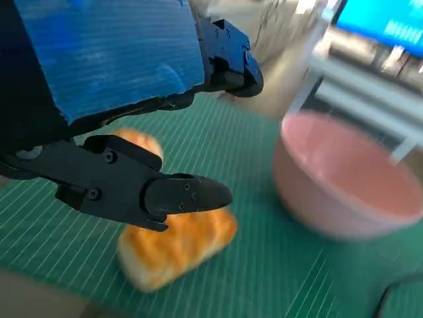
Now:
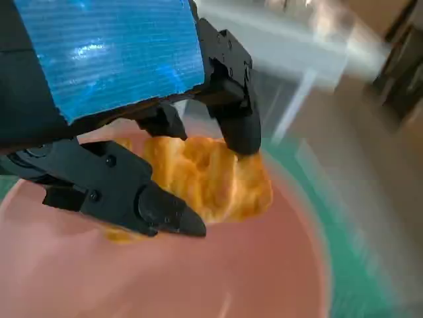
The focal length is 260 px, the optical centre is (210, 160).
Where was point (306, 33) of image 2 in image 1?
[413, 103]
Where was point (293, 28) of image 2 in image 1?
[400, 97]
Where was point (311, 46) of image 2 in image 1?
[415, 115]
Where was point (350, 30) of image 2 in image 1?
out of view
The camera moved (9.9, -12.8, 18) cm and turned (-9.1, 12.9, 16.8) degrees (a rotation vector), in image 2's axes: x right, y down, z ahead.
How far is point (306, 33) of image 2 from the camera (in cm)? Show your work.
Same point in image 1: (413, 103)
Lens distortion: small
Corrected for the turn = (413, 103) rotated by (9.1, -12.9, -16.8) degrees = (313, 23)
Parallax in y = 23 - 33 = -10 px
Pixels from centre = 23 - 160 = -137 px
Depth = (focal length * move down - pixels from centre * move ahead) / parallax = (260 * (-12.8) - (-137) * 18) / (-10) = (-3328 - (-2466)) / (-10) = -862 / (-10) = 86.2 cm
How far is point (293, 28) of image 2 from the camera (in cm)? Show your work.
Same point in image 1: (400, 97)
Lens distortion: small
Corrected for the turn = (400, 97) rotated by (9.1, -12.9, -16.8) degrees = (302, 20)
Parallax in x = 302 - 293 = 9 px, too small to triangulate
Depth: about 86.8 cm
